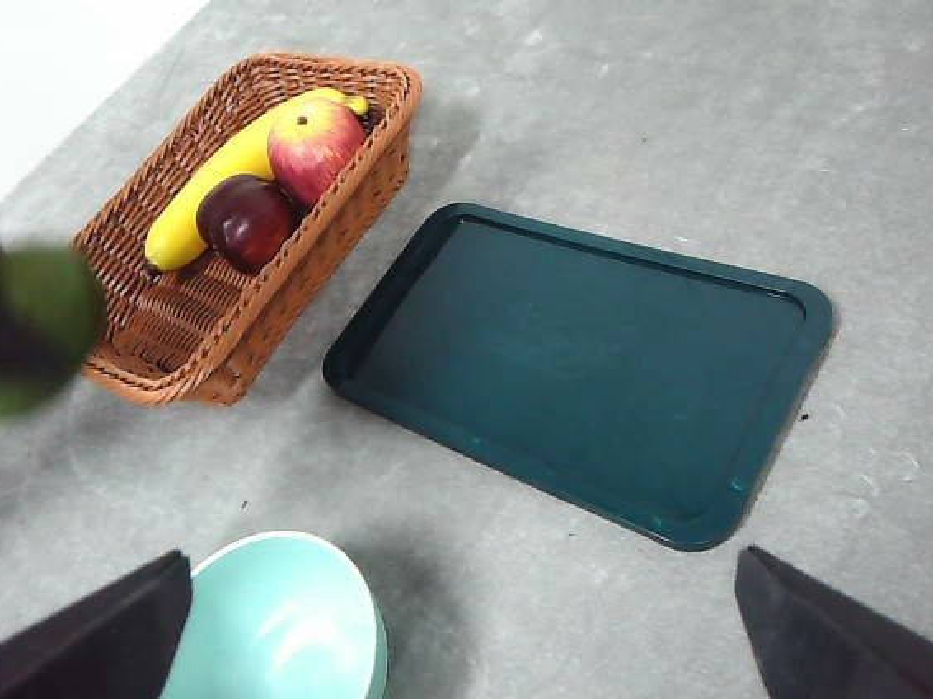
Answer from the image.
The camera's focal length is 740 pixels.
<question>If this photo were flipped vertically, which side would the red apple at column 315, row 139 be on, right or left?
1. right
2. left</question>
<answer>2.</answer>
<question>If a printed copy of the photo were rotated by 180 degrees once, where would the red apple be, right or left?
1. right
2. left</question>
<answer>1.</answer>
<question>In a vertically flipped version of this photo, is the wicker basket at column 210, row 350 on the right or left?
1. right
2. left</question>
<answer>2.</answer>
